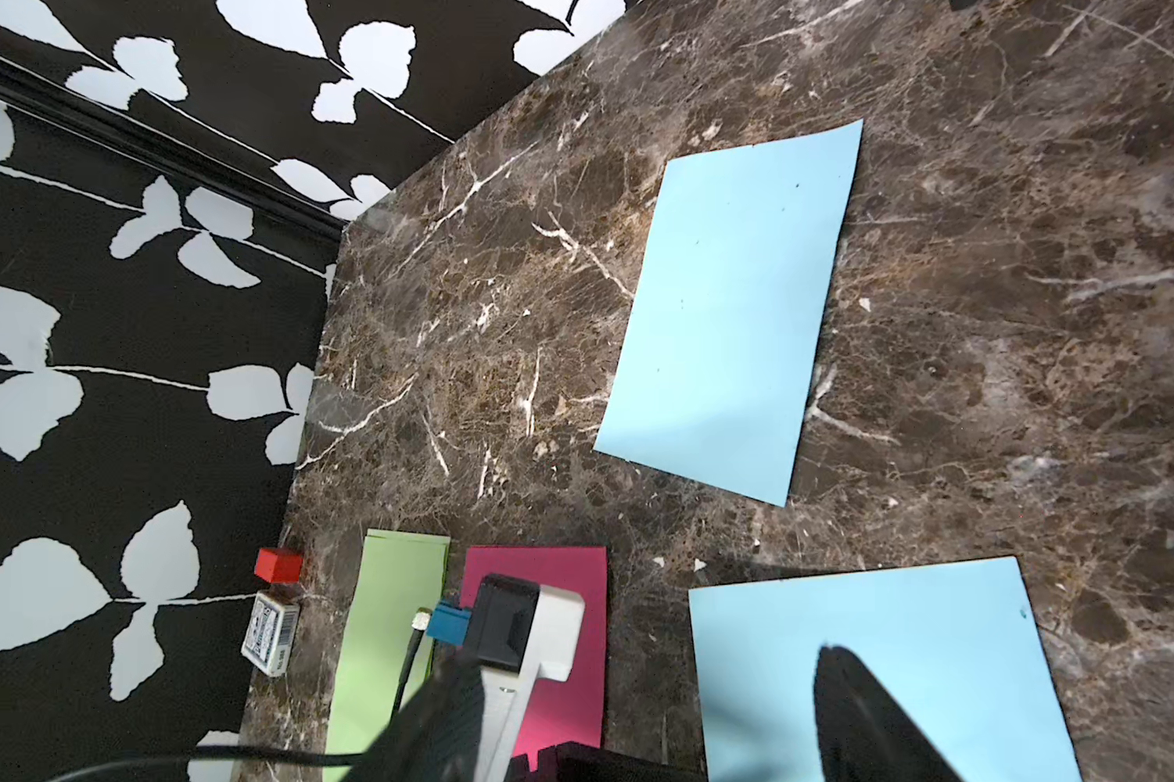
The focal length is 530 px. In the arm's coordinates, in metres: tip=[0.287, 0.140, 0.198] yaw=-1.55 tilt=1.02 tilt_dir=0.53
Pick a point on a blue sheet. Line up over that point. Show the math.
Blue sheet: pixel (704, 415)
Where the gripper would land: (909, 623)
Offset right in the image ≈ -0.099 m
Offset up in the image ≈ 0.105 m
Image right, in the arm's axes = (cos(yaw), sin(yaw)) = (cos(-1.55), sin(-1.55)) = (0.021, -1.000)
Image up, in the arm's axes = (-sin(yaw), cos(yaw)) = (1.000, 0.021)
Move = offset right × image right + offset up × image up = -0.099 × (0.021, -1.000) + 0.105 × (1.000, 0.021) = (0.103, 0.101) m
Target = tip + move = (0.287, 0.140) + (0.103, 0.101) = (0.390, 0.241) m
Length of the move = √(0.103² + 0.101²) = 0.144 m
Lined up before the move (within 0.02 m)? 0.144 ≥ 0.02, so no
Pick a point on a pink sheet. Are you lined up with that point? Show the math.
Pink sheet: pixel (563, 718)
Where the gripper would land: (909, 623)
Offset right in the image ≈ -0.211 m
Offset up in the image ≈ -0.060 m
Image right, in the arm's axes = (cos(yaw), sin(yaw)) = (cos(-1.55), sin(-1.55)) = (0.021, -1.000)
Image up, in the arm's axes = (-sin(yaw), cos(yaw)) = (1.000, 0.021)
Move = offset right × image right + offset up × image up = -0.211 × (0.021, -1.000) + (-0.060) × (1.000, 0.021) = (-0.064, 0.210) m
Target = tip + move = (0.287, 0.140) + (-0.064, 0.210) = (0.223, 0.350) m
Length of the move = √((-0.064)² + 0.210²) = 0.220 m
Lined up (within 0.02 m)? 0.220 ≥ 0.02, so no
